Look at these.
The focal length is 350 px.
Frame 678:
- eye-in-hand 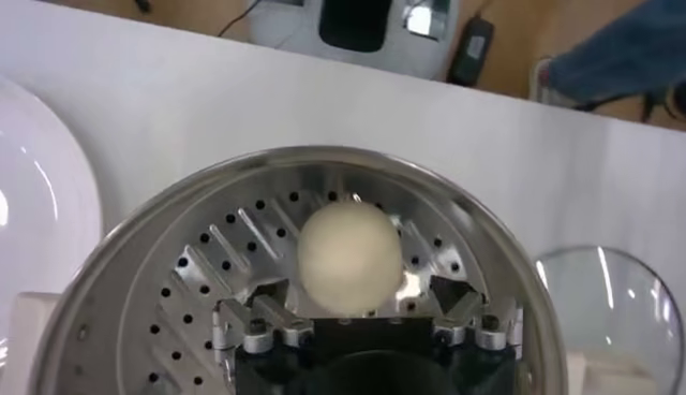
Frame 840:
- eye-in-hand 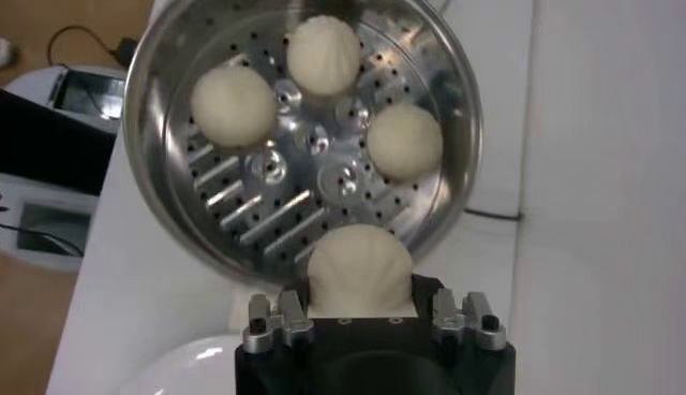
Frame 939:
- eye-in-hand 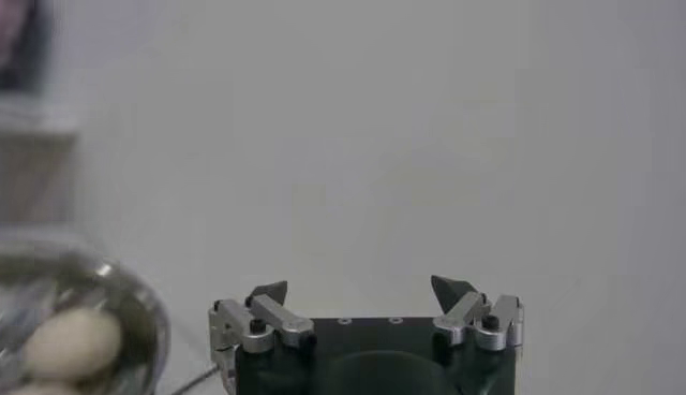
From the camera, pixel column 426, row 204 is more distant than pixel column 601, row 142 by 86 mm.
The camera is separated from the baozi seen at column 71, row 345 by 328 mm.
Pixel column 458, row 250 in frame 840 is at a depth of 517 mm.
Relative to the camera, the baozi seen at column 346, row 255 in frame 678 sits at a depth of 217 mm.
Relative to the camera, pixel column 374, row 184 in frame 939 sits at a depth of 460 mm.
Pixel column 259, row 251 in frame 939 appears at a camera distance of 562 mm.
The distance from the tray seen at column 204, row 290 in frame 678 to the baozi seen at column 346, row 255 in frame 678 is 116 mm.
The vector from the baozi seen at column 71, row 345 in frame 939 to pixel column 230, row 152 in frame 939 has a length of 346 mm.
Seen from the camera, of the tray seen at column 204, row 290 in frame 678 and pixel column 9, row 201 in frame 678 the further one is pixel column 9, row 201 in frame 678.
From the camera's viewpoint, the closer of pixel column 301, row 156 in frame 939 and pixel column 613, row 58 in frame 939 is pixel column 613, row 58 in frame 939.
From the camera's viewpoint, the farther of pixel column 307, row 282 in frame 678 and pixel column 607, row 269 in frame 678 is pixel column 607, row 269 in frame 678.
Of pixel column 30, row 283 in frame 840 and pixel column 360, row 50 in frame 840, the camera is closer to pixel column 360, row 50 in frame 840.
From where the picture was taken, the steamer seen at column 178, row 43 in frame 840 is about 319 mm away.
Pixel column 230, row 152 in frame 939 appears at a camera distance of 589 mm.
